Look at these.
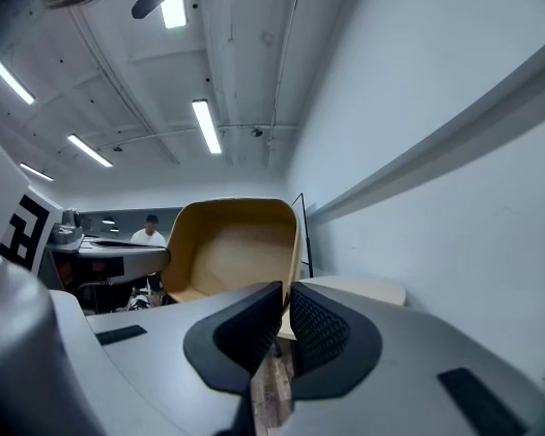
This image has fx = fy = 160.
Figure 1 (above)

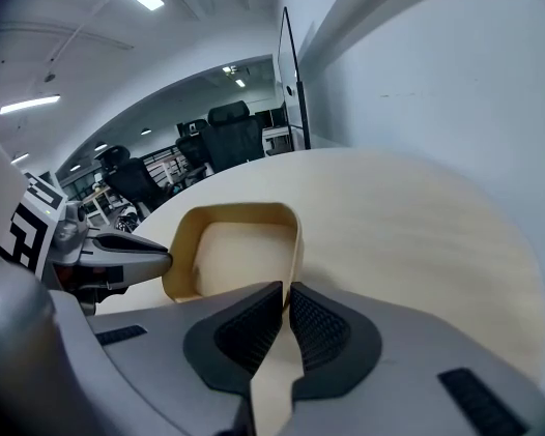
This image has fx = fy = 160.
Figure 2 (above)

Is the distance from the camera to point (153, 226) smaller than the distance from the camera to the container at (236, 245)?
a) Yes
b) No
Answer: b
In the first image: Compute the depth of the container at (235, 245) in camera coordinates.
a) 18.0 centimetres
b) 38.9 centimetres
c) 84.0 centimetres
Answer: a
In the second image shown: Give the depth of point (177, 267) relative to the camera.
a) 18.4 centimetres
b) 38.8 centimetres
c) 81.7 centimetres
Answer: a
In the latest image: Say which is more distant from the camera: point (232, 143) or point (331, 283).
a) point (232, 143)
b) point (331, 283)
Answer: a
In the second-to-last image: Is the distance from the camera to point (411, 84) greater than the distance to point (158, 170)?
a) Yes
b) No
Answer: b
